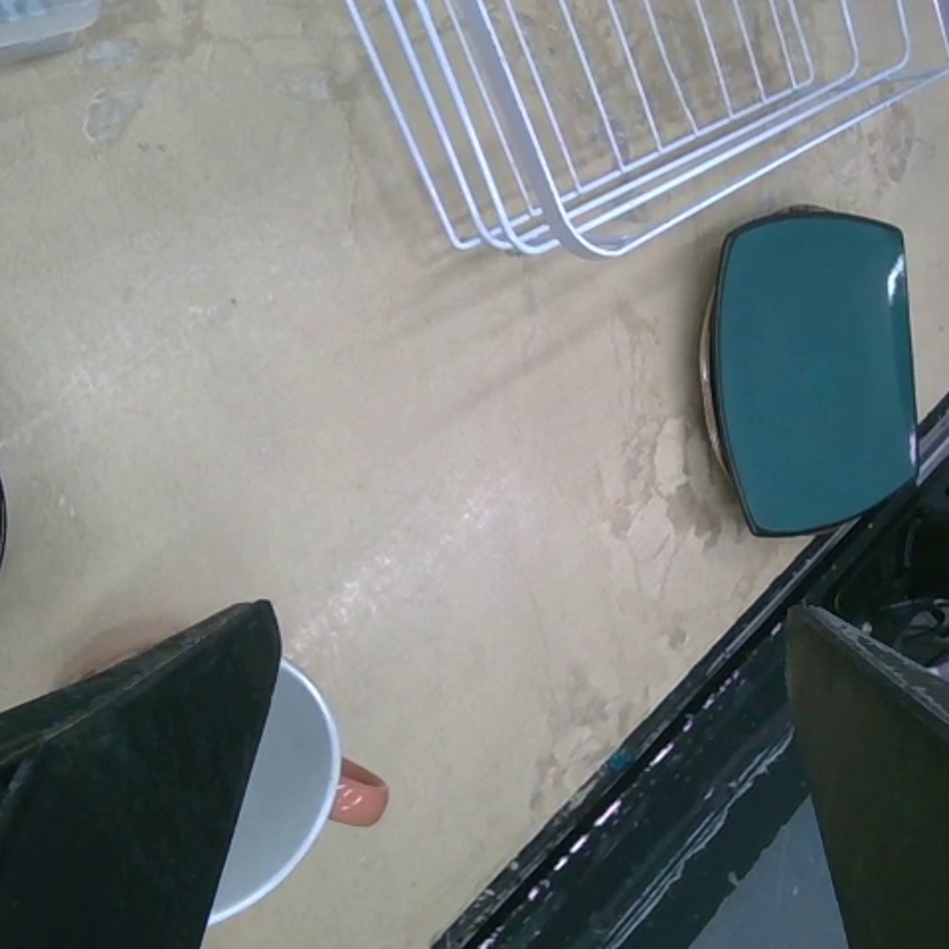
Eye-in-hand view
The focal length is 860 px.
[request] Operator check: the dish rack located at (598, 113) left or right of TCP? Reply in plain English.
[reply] To line up with the dish rack located at (598, 113), the gripper must shift right.
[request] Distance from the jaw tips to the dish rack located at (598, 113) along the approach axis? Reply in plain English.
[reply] The forward offset of the dish rack located at (598, 113) from the gripper's fingertips along the gripper's pointing direction is 0.354 meters.
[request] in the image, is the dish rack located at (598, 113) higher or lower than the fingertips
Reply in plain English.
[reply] The dish rack located at (598, 113) is higher in the image.
